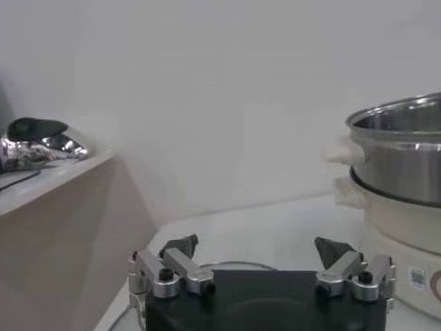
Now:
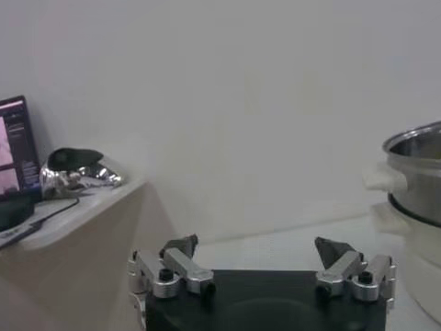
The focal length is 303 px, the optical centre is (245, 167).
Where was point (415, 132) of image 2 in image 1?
[379, 109]
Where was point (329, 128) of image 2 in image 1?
[302, 105]
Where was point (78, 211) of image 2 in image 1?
[38, 182]
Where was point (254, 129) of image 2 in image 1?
[226, 103]
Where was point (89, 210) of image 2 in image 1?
[50, 181]
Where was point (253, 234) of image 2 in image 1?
[224, 210]
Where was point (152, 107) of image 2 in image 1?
[121, 77]
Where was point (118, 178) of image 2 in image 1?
[85, 151]
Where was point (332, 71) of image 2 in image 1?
[306, 46]
